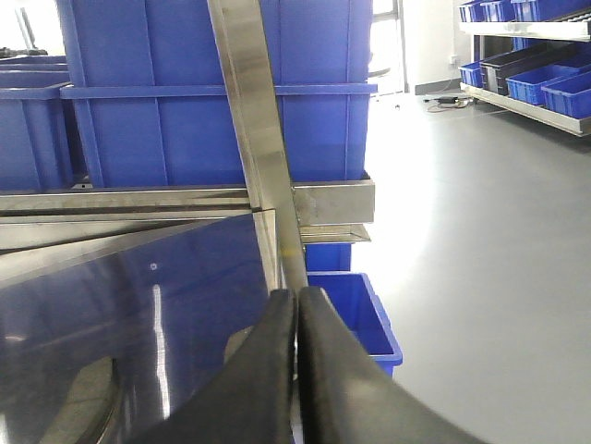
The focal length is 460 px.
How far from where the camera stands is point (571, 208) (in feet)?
7.29

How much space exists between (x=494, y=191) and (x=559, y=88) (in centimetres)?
90.0

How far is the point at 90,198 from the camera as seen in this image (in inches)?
27.21

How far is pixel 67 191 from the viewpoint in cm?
69.7

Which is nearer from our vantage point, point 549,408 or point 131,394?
point 131,394

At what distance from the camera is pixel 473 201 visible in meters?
2.45

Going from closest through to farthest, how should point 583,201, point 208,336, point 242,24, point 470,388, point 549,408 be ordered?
point 208,336 → point 242,24 → point 549,408 → point 470,388 → point 583,201

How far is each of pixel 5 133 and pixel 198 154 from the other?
11.27 inches

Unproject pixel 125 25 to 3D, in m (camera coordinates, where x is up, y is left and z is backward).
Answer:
(0.259, 0.239, -0.646)

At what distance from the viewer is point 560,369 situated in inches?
52.69

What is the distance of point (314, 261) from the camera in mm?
1332

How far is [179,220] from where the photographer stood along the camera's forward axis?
66.7 cm

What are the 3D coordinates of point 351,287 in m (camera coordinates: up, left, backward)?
(-0.214, -0.155, -1.265)

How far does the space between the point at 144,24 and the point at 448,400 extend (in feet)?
3.98

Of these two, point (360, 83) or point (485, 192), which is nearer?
point (360, 83)

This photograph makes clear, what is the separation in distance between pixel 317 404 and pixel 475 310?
1722 mm

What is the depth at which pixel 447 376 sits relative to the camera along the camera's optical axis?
1.38m

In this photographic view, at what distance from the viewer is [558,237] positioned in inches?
79.04

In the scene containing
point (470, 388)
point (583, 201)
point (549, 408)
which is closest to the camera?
point (549, 408)

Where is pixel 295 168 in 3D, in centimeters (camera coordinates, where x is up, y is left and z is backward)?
(6.6, -0.1, -74.2)

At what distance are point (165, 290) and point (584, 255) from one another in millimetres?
1882

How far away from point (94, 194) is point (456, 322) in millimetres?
1316

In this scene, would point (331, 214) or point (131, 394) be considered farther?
point (331, 214)
